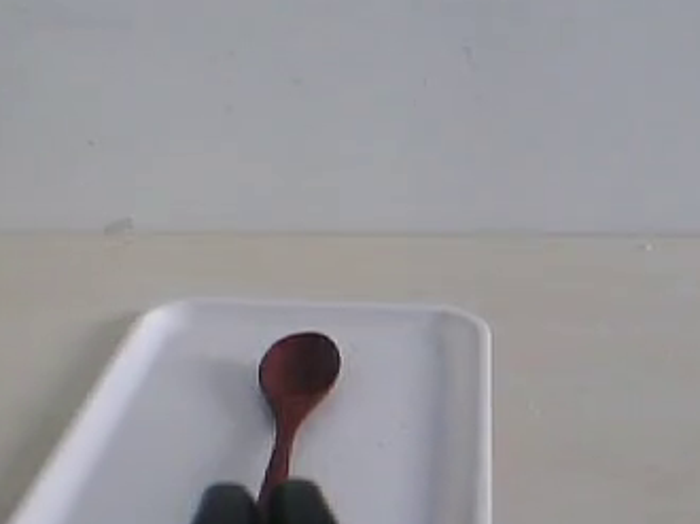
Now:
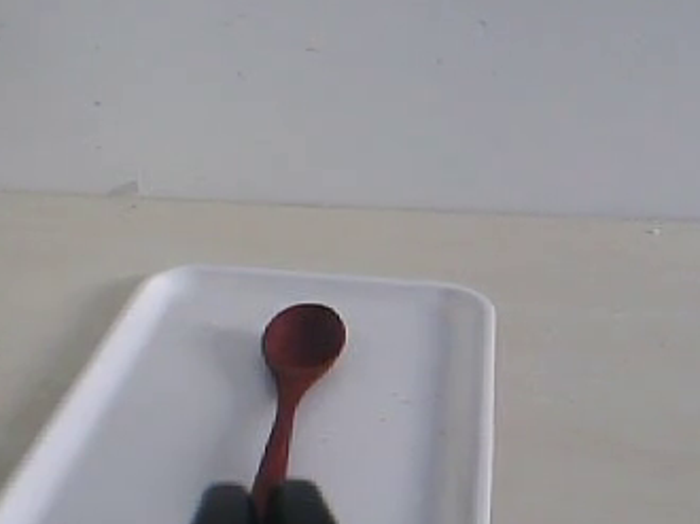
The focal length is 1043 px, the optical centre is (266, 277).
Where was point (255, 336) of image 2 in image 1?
[252, 366]
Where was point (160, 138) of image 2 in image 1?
[151, 174]
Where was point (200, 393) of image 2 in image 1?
[198, 425]
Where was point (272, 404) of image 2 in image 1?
[271, 432]
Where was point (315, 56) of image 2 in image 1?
[301, 87]
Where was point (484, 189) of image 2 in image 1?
[475, 212]
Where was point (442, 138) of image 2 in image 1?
[430, 163]
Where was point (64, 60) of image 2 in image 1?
[54, 101]
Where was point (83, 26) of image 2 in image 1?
[72, 67]
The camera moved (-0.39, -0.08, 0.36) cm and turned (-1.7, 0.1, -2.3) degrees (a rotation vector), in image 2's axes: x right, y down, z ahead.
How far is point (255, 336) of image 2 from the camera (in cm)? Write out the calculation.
Match in image 1: (252, 366)
Lens distortion: small
Without the rotation = (252, 366) rotated by (1.7, -0.1, 2.3) degrees = (247, 334)
Parallax in x = 247 − 255 = -8 px, too small to triangulate
Estimated depth ≈ 55.6 cm
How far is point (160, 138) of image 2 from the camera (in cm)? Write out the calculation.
Match in image 1: (151, 174)
Lens distortion: small
Without the rotation = (151, 174) rotated by (1.7, -0.1, 2.3) degrees = (154, 138)
Parallax in x = 154 − 160 = -6 px, too small to triangulate
Estimated depth ≈ 69.9 cm
